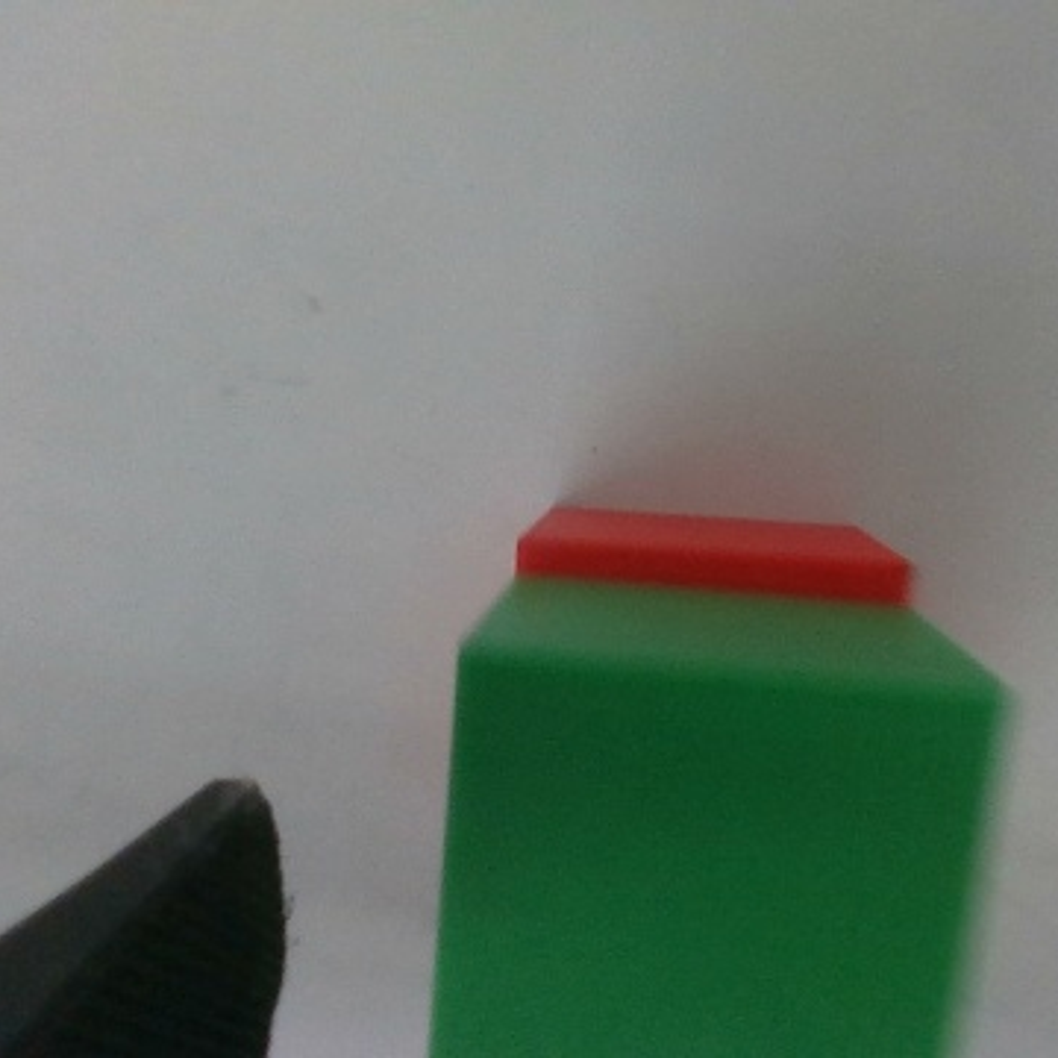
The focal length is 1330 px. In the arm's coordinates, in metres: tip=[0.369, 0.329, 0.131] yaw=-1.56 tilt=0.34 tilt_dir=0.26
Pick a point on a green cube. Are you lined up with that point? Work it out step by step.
Green cube: at (712, 839)
Spot straight below the gripper: (693, 804)
Offset right in the image ≈ 0.002 m
Offset up in the image ≈ -0.004 m
Image right, in the arm's axes = (cos(yaw), sin(yaw)) = (cos(-1.56), sin(-1.56)) = (0.011, -1.000)
Image up, in the arm's axes = (-sin(yaw), cos(yaw)) = (1.000, 0.011)
Move = offset right × image right + offset up × image up = 0.002 × (0.011, -1.000) + (-0.004) × (1.000, 0.011) = (-0.004, -0.002) m
New position = tip + move = (0.369, 0.329) + (-0.004, -0.002) = (0.365, 0.327) m
Distance to move = √((-0.004)² + (-0.002)²) = 0.004 m
Lined up (within 0.02 m)? 0.004 < 0.02, so yes
